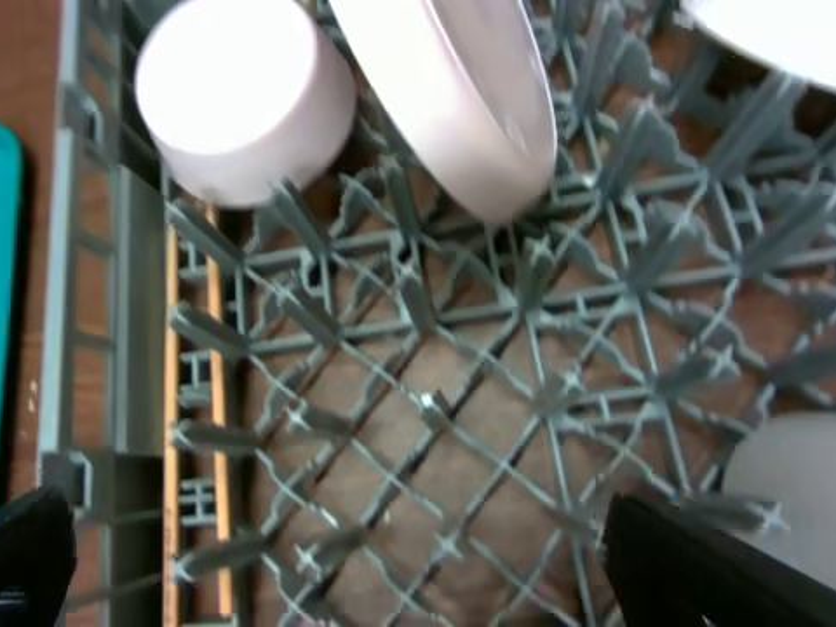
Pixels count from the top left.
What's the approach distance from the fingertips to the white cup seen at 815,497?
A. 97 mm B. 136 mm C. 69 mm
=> C
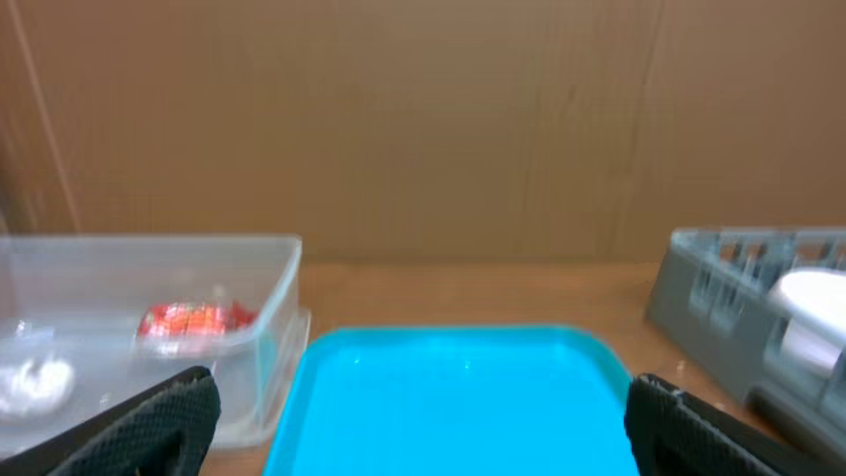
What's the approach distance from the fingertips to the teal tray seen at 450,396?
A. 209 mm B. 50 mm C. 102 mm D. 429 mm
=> A
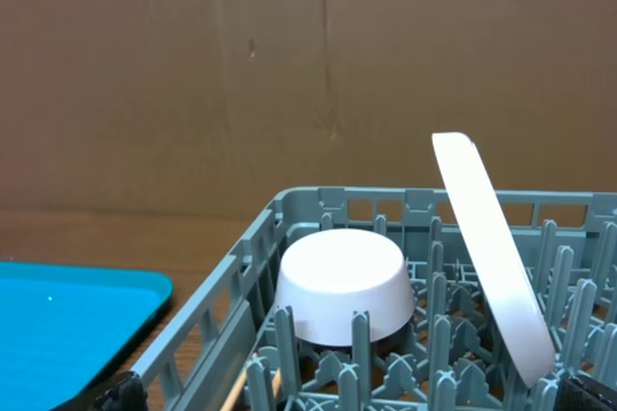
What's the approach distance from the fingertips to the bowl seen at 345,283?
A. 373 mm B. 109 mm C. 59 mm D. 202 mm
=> D
